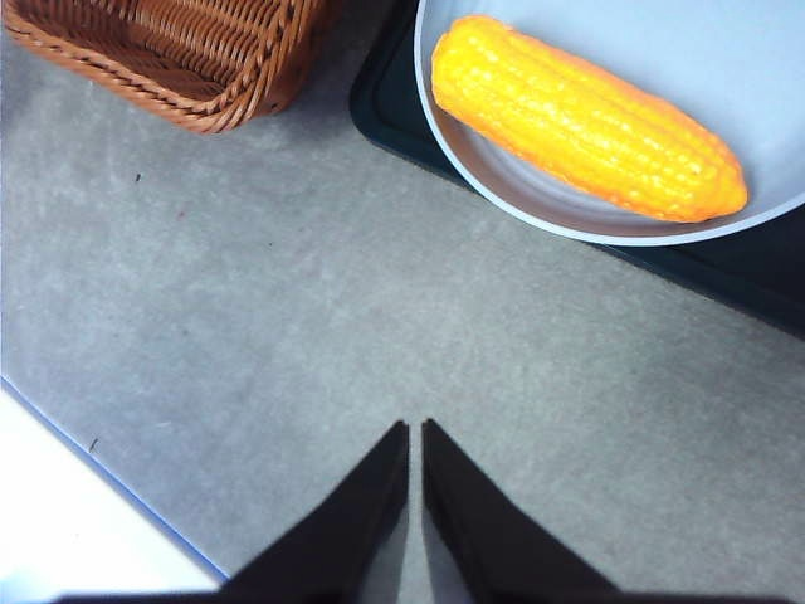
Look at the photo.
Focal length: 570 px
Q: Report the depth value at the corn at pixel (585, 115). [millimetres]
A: 213 millimetres.
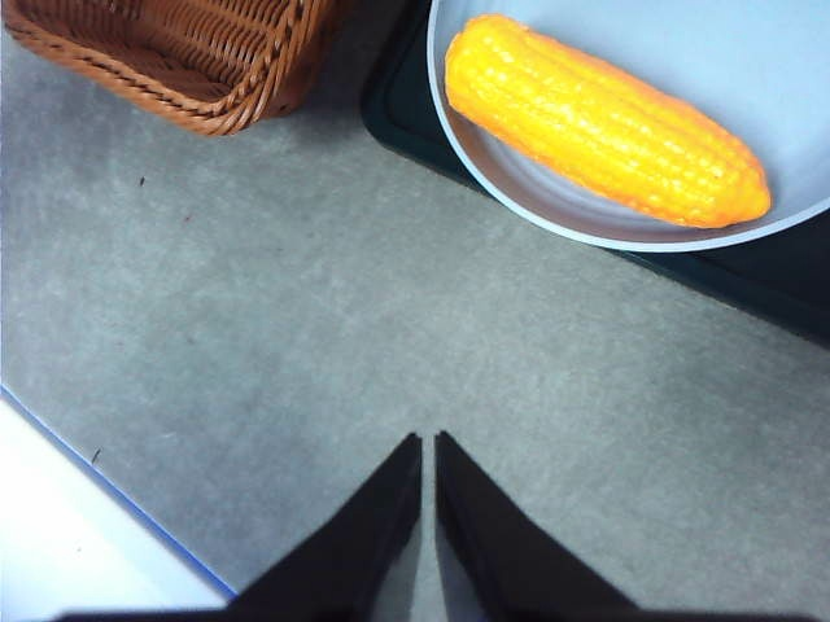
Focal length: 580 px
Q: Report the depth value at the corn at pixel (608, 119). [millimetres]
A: 212 millimetres.
